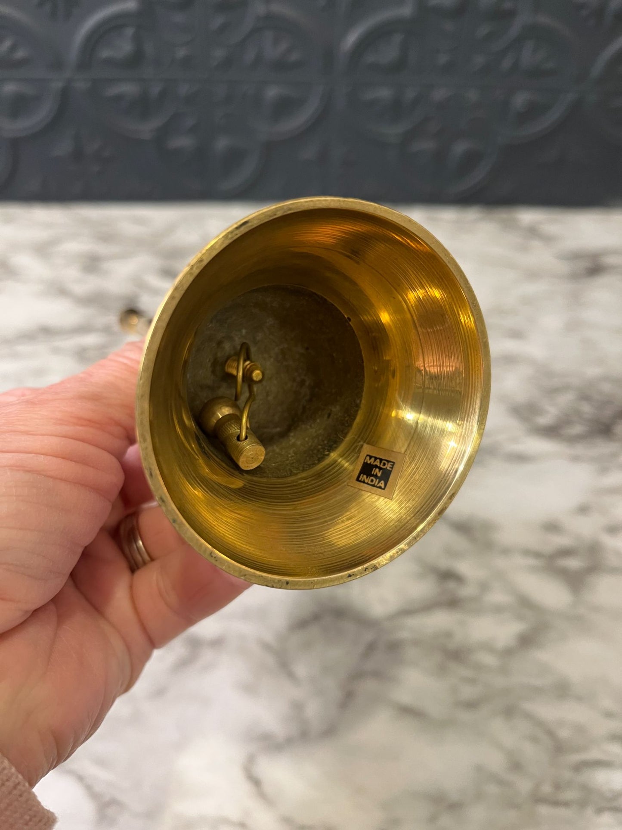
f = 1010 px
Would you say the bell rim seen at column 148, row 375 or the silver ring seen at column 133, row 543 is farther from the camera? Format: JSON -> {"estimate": "silver ring"}
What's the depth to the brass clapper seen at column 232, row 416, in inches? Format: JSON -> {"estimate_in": 9}
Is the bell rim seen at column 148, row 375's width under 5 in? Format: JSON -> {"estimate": true}
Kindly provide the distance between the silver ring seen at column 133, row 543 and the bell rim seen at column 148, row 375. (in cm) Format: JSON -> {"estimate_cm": 8}
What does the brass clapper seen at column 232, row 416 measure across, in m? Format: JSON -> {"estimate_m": 0.01}
